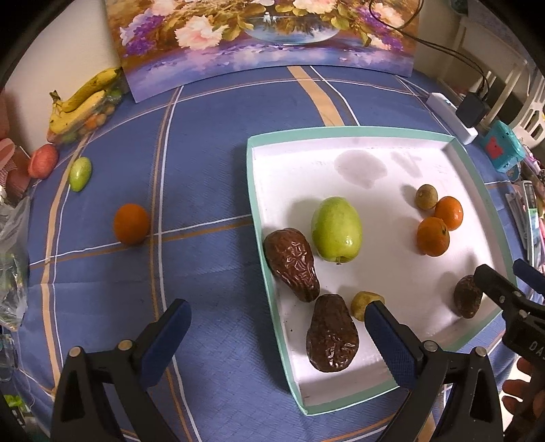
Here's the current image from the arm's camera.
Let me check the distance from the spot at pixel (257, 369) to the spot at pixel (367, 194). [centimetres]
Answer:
17.8 centimetres
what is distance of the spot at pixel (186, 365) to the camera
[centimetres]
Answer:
13.4 centimetres
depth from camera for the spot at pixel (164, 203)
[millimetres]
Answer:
184 millimetres
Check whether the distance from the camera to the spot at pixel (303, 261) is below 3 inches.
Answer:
No
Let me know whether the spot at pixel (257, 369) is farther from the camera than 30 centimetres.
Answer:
No
